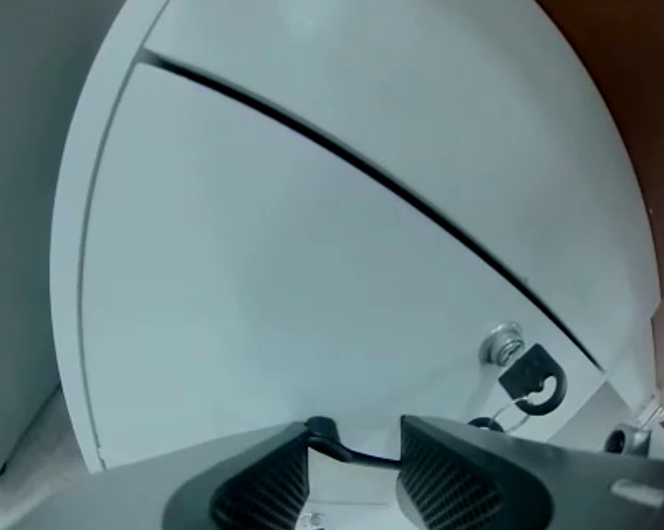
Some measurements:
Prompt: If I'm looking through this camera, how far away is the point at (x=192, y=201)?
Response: About 0.078 m

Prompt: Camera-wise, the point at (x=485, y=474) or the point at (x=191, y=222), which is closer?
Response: The point at (x=485, y=474)

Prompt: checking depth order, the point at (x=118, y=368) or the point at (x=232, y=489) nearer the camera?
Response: The point at (x=232, y=489)

